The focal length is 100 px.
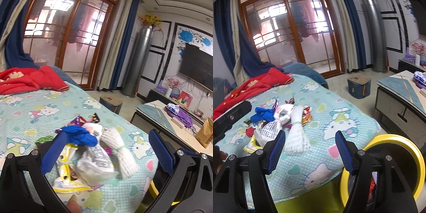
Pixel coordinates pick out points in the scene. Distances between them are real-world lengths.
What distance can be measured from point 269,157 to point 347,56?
218.0 cm

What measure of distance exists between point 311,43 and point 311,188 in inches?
82.70

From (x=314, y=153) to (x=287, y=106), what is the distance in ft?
0.55

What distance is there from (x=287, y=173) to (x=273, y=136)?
3.65 inches

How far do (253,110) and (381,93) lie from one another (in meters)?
0.89

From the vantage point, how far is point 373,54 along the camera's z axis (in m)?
1.81

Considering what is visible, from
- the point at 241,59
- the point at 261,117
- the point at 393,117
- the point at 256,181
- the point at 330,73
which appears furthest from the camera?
the point at 330,73

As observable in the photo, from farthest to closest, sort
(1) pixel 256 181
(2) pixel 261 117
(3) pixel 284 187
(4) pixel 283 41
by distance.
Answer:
(4) pixel 283 41 → (2) pixel 261 117 → (3) pixel 284 187 → (1) pixel 256 181

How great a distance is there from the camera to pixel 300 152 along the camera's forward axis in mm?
193

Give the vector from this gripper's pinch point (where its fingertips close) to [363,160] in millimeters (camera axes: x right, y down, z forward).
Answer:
(46, 4, -63)

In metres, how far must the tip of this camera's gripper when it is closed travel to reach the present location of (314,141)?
0.12

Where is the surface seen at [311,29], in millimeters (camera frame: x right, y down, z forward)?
(-116, -1503, 1545)

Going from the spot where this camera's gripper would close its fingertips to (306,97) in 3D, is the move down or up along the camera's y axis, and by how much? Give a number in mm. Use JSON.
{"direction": "up", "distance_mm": 76}

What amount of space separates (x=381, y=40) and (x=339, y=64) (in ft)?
3.84

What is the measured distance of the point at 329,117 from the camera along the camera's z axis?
0.972ft

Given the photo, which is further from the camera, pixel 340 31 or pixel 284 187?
pixel 340 31

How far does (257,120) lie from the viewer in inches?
9.85

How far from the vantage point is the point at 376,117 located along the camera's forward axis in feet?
3.18

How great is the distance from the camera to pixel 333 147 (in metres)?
0.21

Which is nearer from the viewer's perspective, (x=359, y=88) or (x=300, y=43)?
(x=359, y=88)

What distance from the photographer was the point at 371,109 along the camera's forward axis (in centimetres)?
109.3

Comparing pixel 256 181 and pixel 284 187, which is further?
pixel 284 187

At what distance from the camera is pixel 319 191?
19.1cm

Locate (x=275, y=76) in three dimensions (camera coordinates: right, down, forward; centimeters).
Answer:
(-27.7, -19.1, 57.6)

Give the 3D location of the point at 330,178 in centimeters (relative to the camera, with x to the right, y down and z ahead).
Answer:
(3.2, 18.4, 20.8)

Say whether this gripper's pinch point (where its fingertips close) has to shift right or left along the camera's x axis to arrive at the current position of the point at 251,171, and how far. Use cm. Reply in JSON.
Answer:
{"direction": "left", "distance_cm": 3.5}

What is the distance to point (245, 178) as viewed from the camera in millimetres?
149
